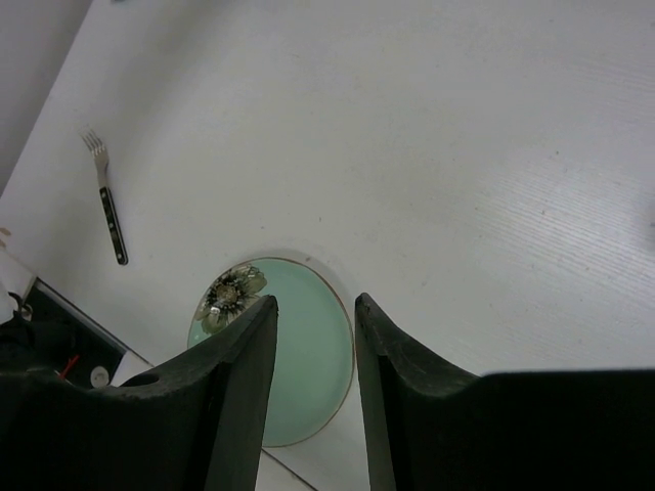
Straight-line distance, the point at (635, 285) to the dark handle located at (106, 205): 61.0 centimeters.
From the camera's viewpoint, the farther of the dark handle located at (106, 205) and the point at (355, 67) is the dark handle located at (106, 205).
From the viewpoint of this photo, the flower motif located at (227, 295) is 46.0 centimeters away.
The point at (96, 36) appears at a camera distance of 61.6 centimeters.
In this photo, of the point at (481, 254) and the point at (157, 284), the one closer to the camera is the point at (481, 254).
